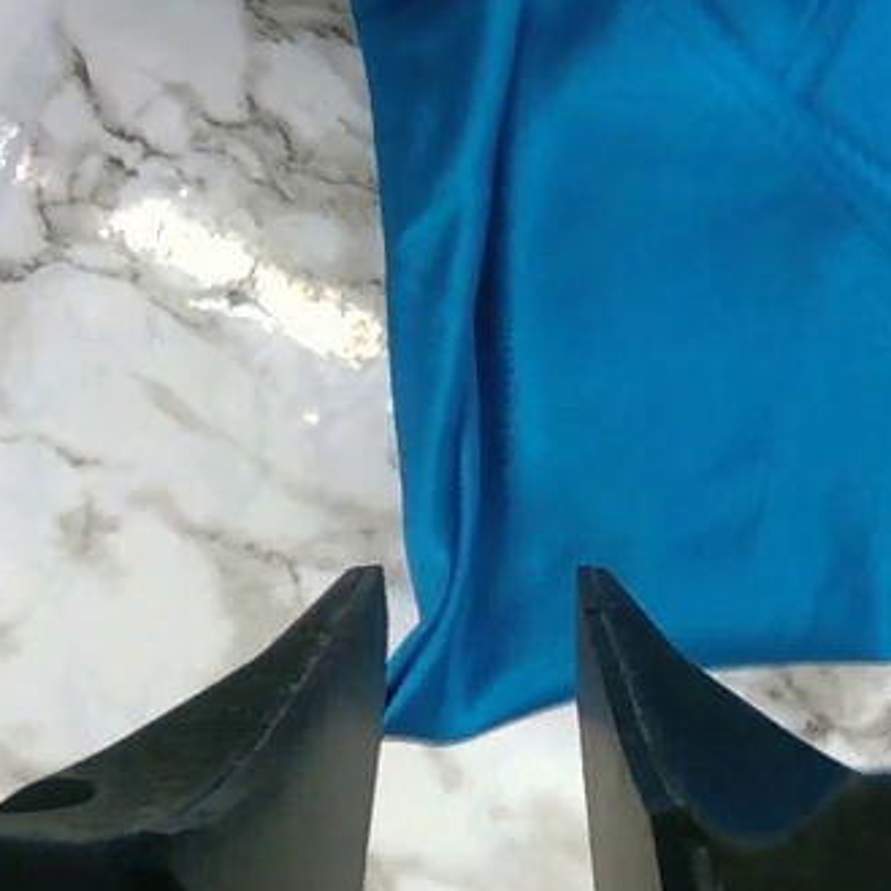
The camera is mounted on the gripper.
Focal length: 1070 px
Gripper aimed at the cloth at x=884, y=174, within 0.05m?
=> nope
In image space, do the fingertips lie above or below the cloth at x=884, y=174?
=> below
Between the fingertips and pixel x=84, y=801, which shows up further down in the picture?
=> pixel x=84, y=801
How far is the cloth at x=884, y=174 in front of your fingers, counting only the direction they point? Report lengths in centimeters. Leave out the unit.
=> 9.9
